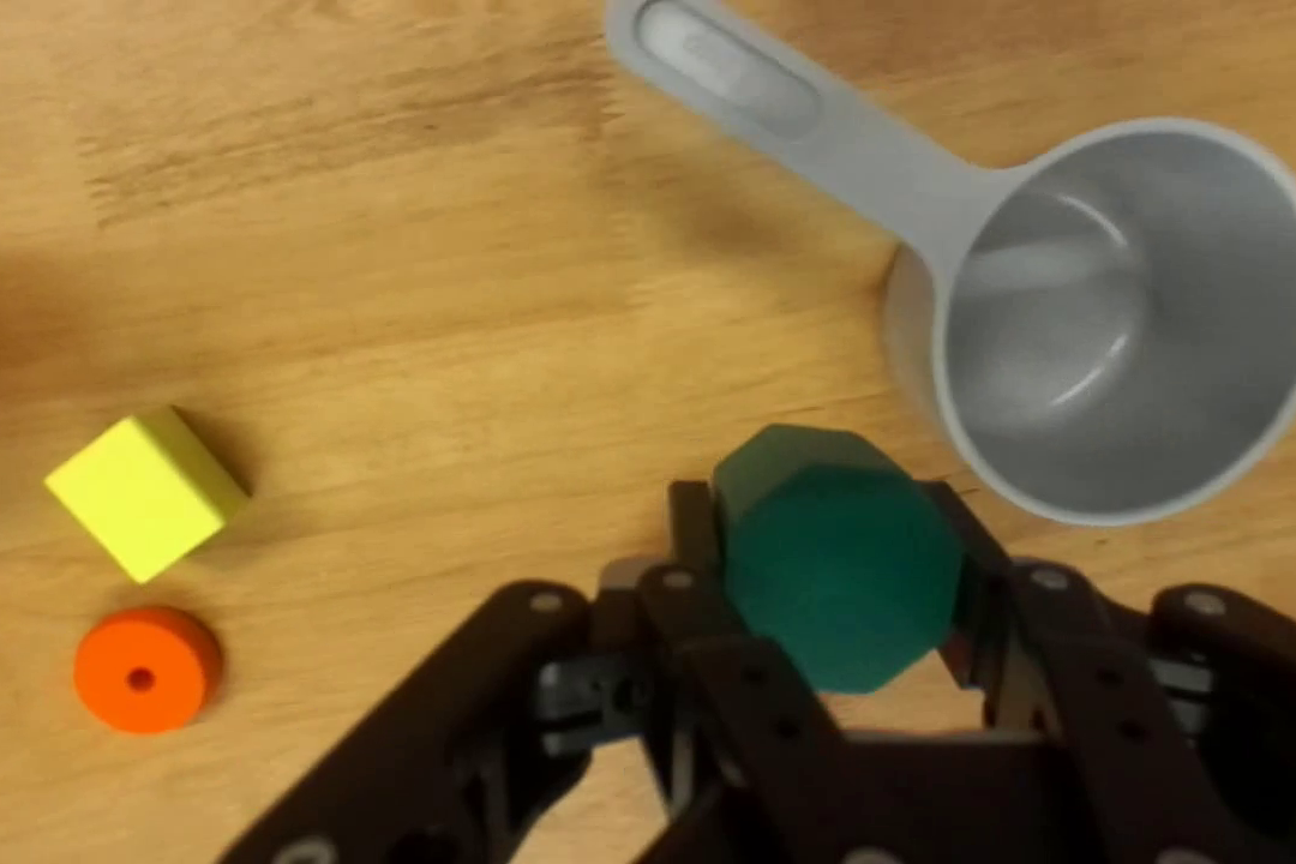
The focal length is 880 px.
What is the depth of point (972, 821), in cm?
8.4
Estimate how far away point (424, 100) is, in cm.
22.2
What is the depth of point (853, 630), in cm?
14.3
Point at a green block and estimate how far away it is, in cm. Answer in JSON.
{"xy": [835, 563], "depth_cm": 14.1}
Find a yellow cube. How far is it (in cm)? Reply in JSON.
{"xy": [148, 496], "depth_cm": 21.4}
